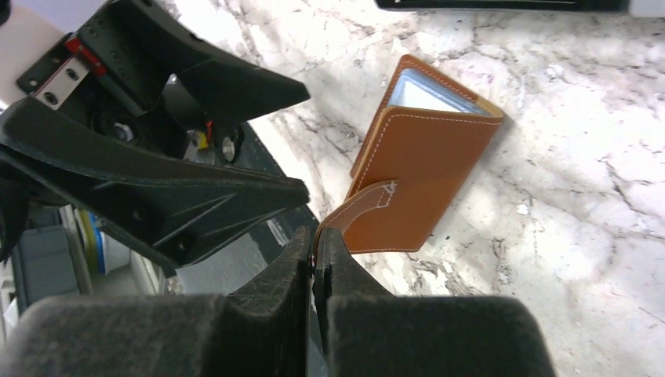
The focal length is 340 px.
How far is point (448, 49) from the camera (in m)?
0.20
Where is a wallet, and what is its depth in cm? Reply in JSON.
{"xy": [437, 122], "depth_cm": 16.1}
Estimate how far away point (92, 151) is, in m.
0.13
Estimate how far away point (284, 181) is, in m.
0.17
